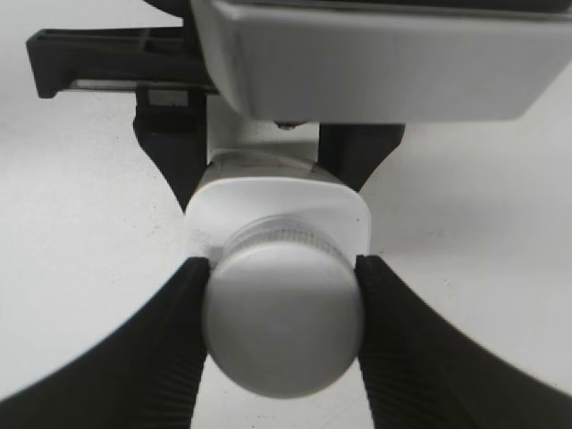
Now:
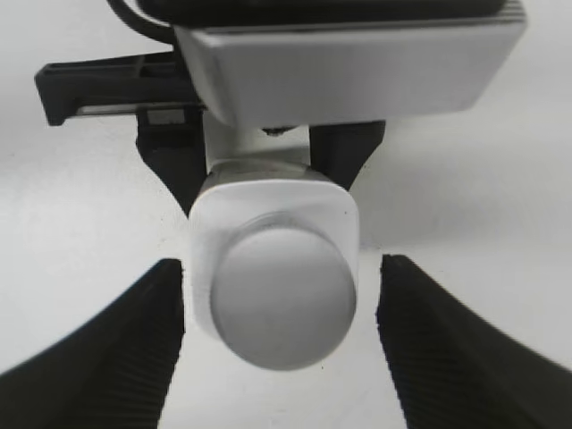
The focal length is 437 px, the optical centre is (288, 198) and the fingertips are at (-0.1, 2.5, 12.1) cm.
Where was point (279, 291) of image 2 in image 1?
[278, 310]
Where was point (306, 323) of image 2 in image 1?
[305, 350]
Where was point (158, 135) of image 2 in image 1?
[158, 117]
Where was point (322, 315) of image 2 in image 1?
[323, 341]
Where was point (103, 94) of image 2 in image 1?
[100, 67]
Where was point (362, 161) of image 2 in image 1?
[376, 163]
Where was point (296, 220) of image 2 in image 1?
[304, 225]
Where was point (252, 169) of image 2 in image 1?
[257, 163]
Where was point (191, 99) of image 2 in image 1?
[199, 81]
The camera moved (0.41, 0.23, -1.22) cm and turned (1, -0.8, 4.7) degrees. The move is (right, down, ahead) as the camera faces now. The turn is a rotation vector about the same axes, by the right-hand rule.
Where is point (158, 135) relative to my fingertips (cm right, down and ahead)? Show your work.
In image 1: (158, 117)
Lens distortion: small
With the camera's turn undone = (158, 117) rotated by (-1, 0.8, -4.7) degrees = (159, 136)
Parallax in x = 159 − 158 = 1 px, too small to triangulate
Depth ≈ 16.2 cm
Right of the camera = (x − centre x) × depth / focal length = (158 − 288) × 16.2 / 437 = -4.8 cm
Down from the camera = (y − centre y) × depth / focal length = (135 − 198) × 16.2 / 437 = -2.3 cm
From the fingertips = (right, down, depth) − fingertips = (-4.8, -2.3, 16.2) − (-0.1, 2.5, 12.1) = (-4.7, -4.8, 4.1) cm
Is that point where the fingertips would close? no
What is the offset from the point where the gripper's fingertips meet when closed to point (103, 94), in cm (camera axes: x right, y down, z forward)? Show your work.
In image 1: (100, 67)
Lens distortion: small
With the camera's turn undone = (100, 67) rotated by (-1, 0.8, -4.7) degrees = (98, 91)
Parallax in x = 98 − 103 = -5 px, too small to triangulate
Depth ≈ 15.7 cm
Right of the camera = (x − centre x) × depth / focal length = (103 − 288) × 15.7 / 437 = -6.6 cm
Down from the camera = (y − centre y) × depth / focal length = (94 − 198) × 15.7 / 437 = -3.7 cm
From the fingertips = (right, down, depth) − fingertips = (-6.6, -3.7, 15.7) − (-0.1, 2.5, 12.1) = (-6.5, -6.2, 3.6) cm
Is that point where the fingertips would close? no
